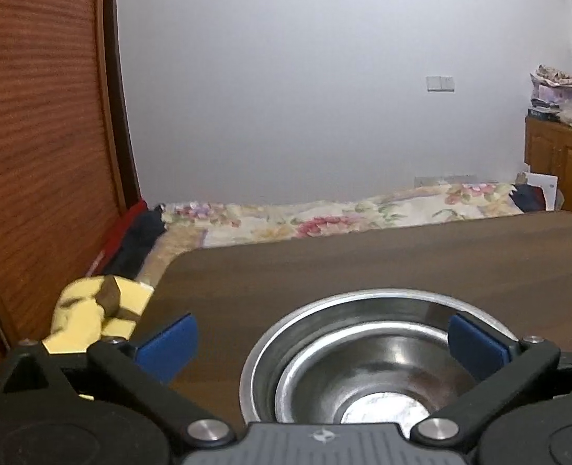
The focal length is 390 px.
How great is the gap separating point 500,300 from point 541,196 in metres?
1.308

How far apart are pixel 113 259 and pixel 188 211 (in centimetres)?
47.8

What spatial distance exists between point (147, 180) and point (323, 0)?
1498mm

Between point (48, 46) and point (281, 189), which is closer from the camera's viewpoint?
point (48, 46)

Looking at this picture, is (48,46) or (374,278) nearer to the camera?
(374,278)

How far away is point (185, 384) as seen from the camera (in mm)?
326

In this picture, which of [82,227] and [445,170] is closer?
[82,227]

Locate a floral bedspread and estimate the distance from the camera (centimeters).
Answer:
(334,216), 143.0 centimeters

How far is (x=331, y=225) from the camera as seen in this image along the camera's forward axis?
134.1 cm

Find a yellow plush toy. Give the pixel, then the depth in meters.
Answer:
[97, 309], 0.544 meters

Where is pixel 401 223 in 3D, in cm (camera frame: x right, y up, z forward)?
(39.3, 3.1, 129.7)

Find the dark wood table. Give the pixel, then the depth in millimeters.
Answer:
(427, 259), 487 millimeters

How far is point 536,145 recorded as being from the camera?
1961 mm

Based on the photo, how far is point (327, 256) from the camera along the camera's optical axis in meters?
0.530

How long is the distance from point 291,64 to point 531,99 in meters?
1.510

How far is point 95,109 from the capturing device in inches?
43.56

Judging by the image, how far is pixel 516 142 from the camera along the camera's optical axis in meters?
2.117

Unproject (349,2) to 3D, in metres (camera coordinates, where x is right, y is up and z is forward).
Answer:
(0.326, 1.284, 1.891)

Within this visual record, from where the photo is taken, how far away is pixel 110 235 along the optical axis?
3.937ft

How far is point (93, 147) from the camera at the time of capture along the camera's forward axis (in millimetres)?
1109
